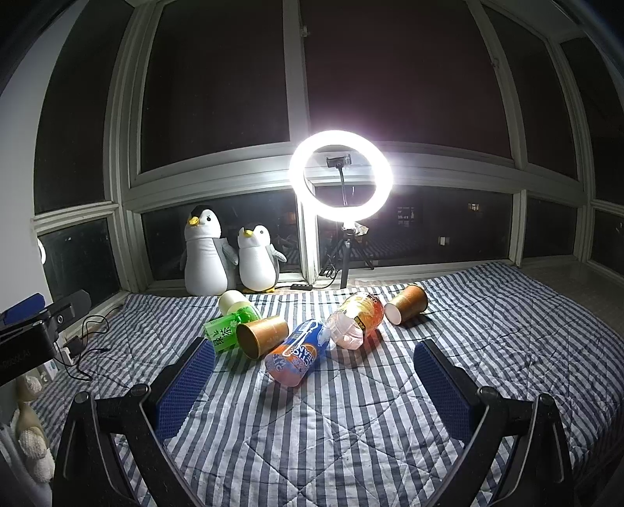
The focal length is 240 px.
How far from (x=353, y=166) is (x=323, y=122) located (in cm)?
20.0

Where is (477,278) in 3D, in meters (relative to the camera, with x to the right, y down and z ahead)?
(0.516, 0.026, 0.631)

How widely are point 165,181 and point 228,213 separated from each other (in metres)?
0.273

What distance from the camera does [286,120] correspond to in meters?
0.671

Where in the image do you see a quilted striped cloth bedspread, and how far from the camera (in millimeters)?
(351, 429), 270 millimeters

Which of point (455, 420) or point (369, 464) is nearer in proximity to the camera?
point (455, 420)

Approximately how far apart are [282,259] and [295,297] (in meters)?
0.137

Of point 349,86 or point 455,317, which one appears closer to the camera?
point 455,317

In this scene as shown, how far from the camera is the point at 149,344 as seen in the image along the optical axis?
461 millimetres

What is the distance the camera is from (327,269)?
831mm

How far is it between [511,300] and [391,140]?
0.626 metres

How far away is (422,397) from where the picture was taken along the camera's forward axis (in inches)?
11.94

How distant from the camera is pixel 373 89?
0.642 meters

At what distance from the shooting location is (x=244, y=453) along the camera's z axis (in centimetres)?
23.4

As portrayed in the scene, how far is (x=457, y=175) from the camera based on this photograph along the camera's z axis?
69.8 centimetres

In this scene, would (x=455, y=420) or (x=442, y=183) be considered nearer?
(x=455, y=420)

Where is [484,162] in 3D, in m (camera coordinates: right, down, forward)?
(0.637, -0.399, 0.662)

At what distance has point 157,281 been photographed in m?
0.881
